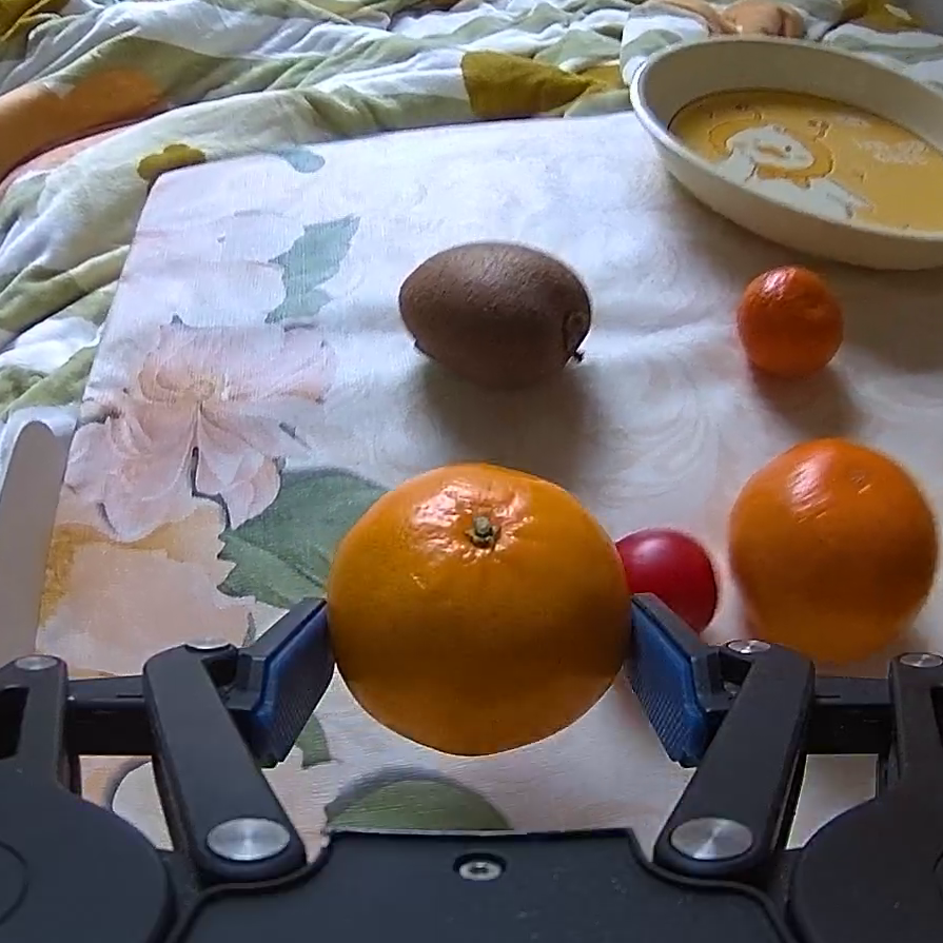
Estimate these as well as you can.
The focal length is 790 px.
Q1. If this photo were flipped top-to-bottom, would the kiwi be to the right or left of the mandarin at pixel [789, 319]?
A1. Left

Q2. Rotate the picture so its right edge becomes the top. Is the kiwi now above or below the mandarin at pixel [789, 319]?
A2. Below

